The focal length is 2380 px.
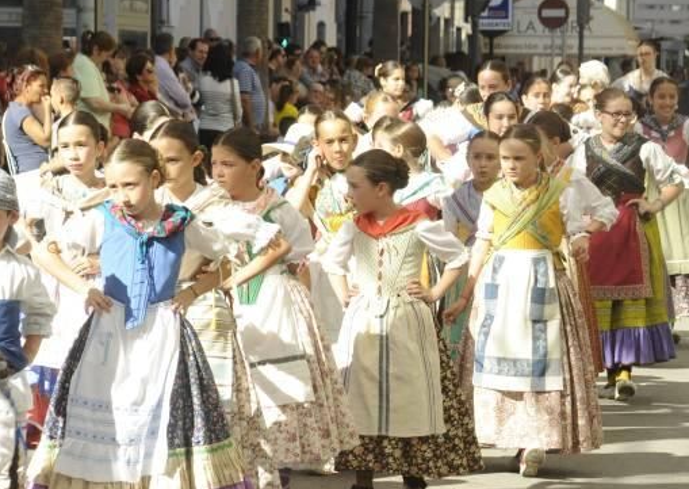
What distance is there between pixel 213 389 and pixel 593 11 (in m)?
33.3

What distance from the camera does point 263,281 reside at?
9069mm

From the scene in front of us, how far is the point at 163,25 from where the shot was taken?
4294 cm

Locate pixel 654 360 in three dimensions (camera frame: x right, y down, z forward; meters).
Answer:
(1.68, 0.63, 12.92)

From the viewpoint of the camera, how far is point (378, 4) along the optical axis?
101ft

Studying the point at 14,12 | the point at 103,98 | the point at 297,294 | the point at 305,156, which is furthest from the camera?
the point at 14,12

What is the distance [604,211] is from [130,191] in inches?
137

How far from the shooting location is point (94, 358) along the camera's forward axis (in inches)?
310

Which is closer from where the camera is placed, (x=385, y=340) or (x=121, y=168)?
(x=121, y=168)

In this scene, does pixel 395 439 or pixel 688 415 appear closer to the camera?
pixel 395 439

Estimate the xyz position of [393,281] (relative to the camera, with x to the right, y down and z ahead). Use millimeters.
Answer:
(195, 146, 9527)

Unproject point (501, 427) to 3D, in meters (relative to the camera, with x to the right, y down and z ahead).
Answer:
(0.68, 0.79, 10.32)

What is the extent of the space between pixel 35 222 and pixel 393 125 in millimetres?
1933

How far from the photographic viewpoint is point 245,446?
8597mm

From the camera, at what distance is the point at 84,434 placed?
25.7ft

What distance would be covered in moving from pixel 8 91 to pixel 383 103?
196 inches

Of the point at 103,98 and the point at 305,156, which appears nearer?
the point at 305,156

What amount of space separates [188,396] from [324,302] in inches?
131

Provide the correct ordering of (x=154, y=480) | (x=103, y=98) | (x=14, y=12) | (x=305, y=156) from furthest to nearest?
(x=14, y=12) > (x=103, y=98) > (x=305, y=156) > (x=154, y=480)

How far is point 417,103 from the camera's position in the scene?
52.2 ft

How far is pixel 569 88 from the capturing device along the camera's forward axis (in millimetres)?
17415

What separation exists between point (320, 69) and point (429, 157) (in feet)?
48.8

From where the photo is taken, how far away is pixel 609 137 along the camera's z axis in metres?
12.9
